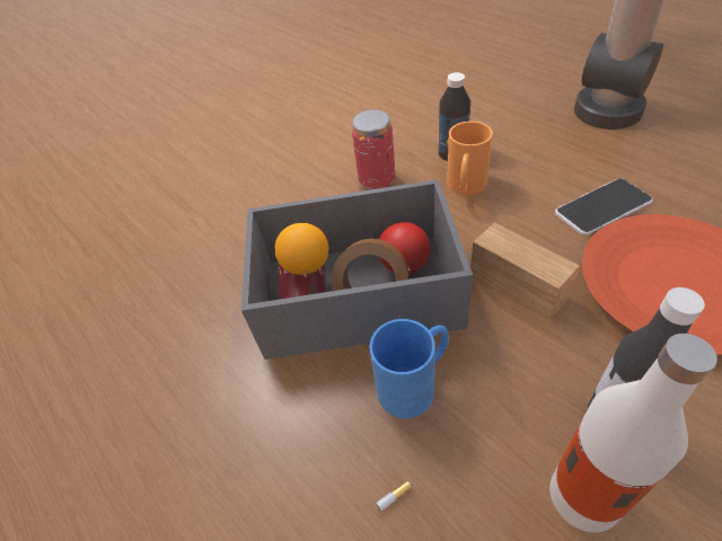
- the surface at (429, 315) distance to camera: 0.681 meters
- the phone located at (602, 206) distance to camera: 0.842 meters
- the battery located at (394, 495) distance to camera: 0.564 meters
- the mug located at (405, 355) distance to camera: 0.658 meters
- the bottle located at (630, 437) distance to camera: 0.386 meters
- the surface at (529, 103) distance to camera: 1.093 meters
- distance camera to the surface at (285, 321): 0.656 meters
